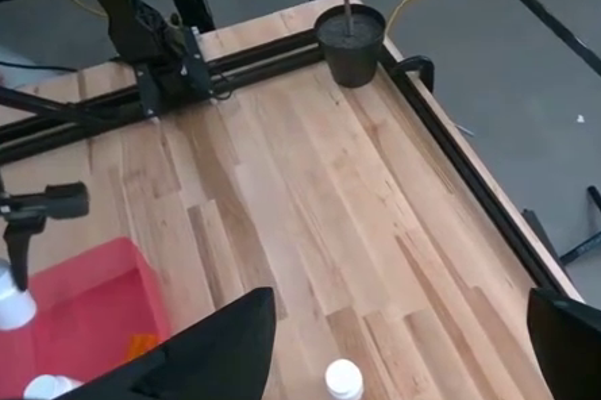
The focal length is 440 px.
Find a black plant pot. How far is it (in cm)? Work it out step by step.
Pixel: (351, 52)
Endpoints: (320, 45), (381, 45)
Apparent span = 381 − 320 = 61 px
True span ≈ 10.0 cm
Depth = focal length × true span / apparent span = 440 × 10.0 / 61 = 72.1 cm
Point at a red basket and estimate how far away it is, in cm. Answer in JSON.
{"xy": [96, 325], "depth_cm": 58.2}
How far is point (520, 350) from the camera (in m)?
0.548
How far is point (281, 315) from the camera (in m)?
0.583
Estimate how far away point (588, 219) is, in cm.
161.9
